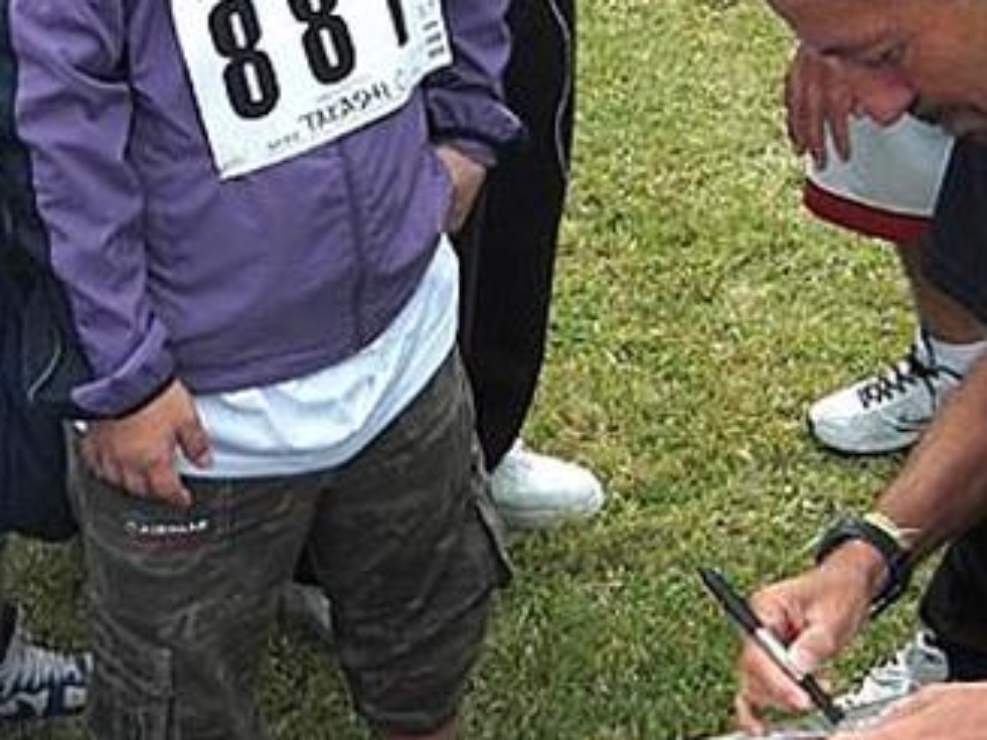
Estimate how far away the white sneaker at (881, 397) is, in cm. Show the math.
Edge pixels: (821, 450), (977, 349)
Physical size across the line of sight ≈ 32.9 cm
Apparent size = √((977 - 821)² + (450 - 349)²) = 186 px
Focal length ≈ 2360 px
Distance = focal length · physical size / apparent size = 2360 · 32.9 / 186 = 417.4 cm
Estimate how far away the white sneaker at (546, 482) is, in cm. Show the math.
Edge pixels: (487, 485), (603, 486)
Physical size across the line of sight ≈ 19.8 cm
Apparent size = √((603 - 487)² + (486 - 485)²) = 116 px
Distance = focal length · physical size / apparent size = 2360 · 19.8 / 116 = 402.8 cm
